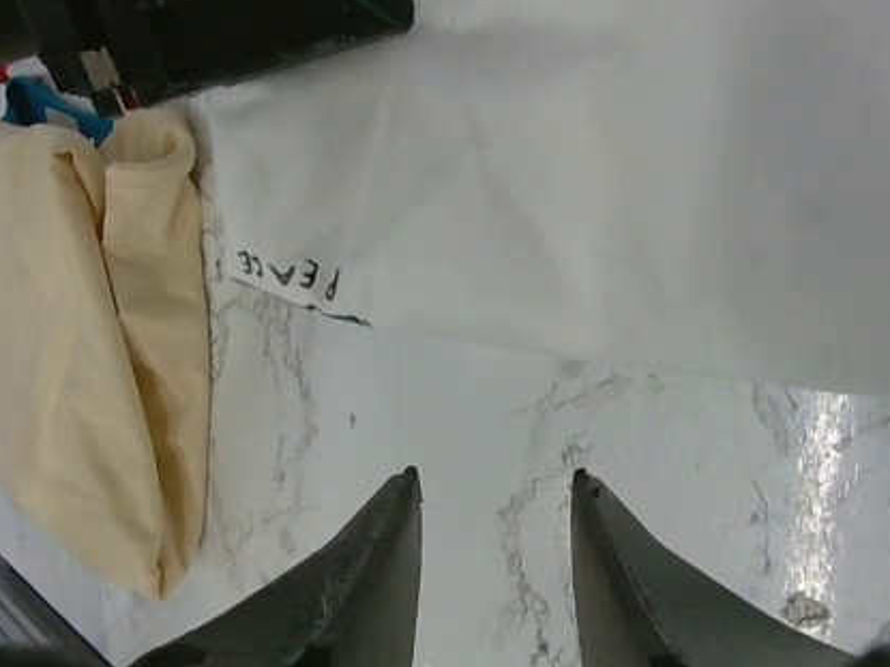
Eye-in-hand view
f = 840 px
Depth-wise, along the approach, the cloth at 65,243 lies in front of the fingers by 21.0cm.
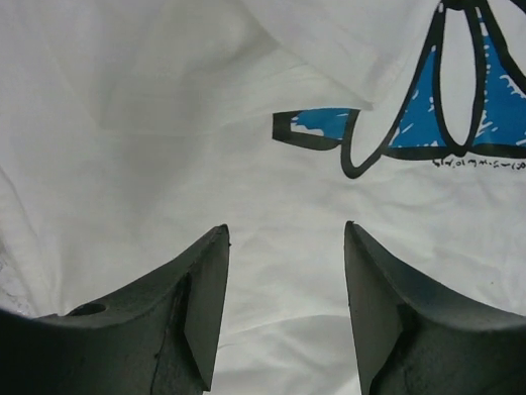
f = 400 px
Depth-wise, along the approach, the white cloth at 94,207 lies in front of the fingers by 2.6cm.
